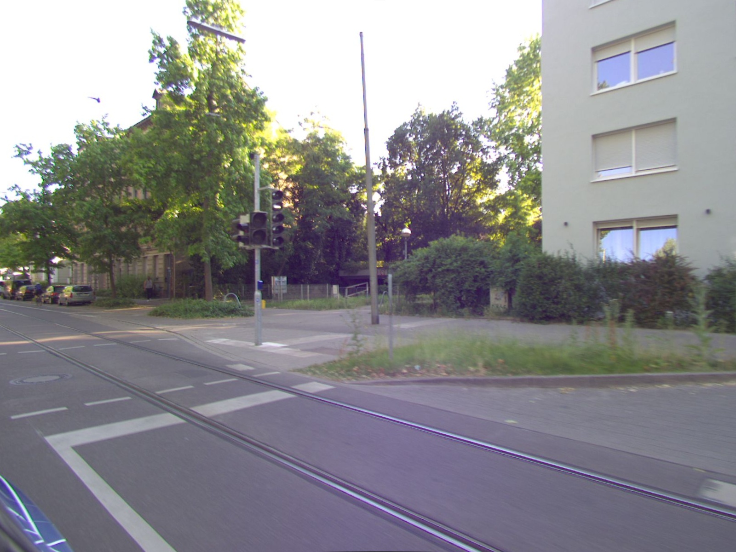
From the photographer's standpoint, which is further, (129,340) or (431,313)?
(431,313)

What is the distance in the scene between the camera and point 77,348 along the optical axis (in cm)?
1036

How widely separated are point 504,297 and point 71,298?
30361mm

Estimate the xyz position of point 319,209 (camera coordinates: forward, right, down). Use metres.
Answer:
(33.12, -3.42, -4.64)

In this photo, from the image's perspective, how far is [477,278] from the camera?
17510 mm

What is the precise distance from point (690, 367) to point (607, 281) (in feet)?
23.6

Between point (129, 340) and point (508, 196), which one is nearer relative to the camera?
point (129, 340)

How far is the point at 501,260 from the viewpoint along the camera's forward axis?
53.9 ft

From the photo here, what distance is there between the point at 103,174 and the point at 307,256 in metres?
15.1

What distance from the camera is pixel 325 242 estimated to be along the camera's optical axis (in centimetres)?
4184

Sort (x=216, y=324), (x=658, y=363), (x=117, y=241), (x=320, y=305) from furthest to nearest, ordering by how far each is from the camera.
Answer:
(x=117, y=241) → (x=320, y=305) → (x=216, y=324) → (x=658, y=363)

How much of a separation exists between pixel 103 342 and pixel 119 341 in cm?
41

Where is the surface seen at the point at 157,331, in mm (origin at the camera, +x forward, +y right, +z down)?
(14319, -6442, 1664)

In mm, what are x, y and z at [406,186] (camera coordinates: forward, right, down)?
(35554, 3035, -6790)

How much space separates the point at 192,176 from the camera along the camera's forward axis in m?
21.5

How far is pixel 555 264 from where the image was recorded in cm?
1412

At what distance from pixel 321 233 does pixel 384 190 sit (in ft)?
25.7

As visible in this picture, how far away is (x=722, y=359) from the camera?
6.62 meters

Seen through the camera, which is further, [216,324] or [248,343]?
[216,324]

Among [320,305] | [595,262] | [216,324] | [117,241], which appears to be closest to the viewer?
[595,262]

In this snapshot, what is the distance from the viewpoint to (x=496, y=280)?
16670 mm

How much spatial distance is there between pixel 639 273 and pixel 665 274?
28.3 inches

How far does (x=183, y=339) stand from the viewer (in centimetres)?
1242
